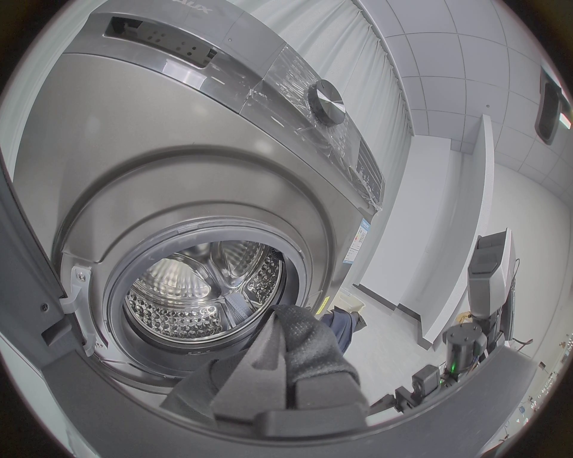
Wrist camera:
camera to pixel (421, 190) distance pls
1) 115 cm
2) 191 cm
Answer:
2)
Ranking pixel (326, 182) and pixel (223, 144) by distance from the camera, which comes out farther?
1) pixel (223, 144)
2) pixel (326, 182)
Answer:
2)
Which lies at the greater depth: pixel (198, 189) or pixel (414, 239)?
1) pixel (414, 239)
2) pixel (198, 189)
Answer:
1)
